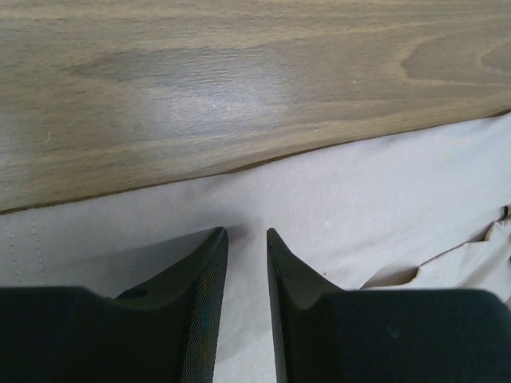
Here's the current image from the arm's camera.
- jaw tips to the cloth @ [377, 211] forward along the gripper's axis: 49 millimeters
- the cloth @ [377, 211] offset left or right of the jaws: Right 89 millimeters
